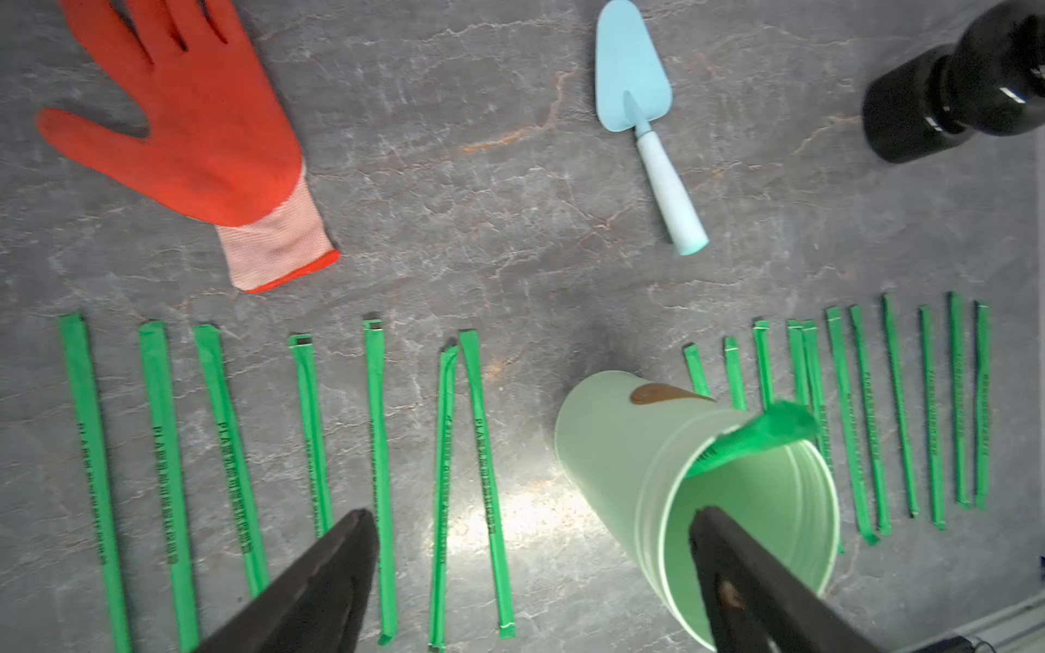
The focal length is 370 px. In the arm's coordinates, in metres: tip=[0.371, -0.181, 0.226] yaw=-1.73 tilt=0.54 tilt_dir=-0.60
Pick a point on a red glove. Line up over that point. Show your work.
Red glove: at (187, 113)
Where the gripper would land: (462, 392)
Error right in the picture ≈ -0.182 m
Error up in the picture ≈ 0.183 m
Picture right, in the arm's axes = (cos(yaw), sin(yaw)) = (cos(-1.73), sin(-1.73)) = (-0.159, -0.987)
Picture up, in the arm's axes = (-sin(yaw), cos(yaw)) = (0.987, -0.159)
Move = error right × picture right + error up × picture up = -0.182 × (-0.159, -0.987) + 0.183 × (0.987, -0.159) = (0.210, 0.151) m
Target = tip + move = (0.371, -0.181) + (0.210, 0.151) = (0.581, -0.030) m
Distance to move = √(0.210² + 0.151²) = 0.259 m
Lined up to begin with (within 0.02 m)? 0.259 ≥ 0.02, so no
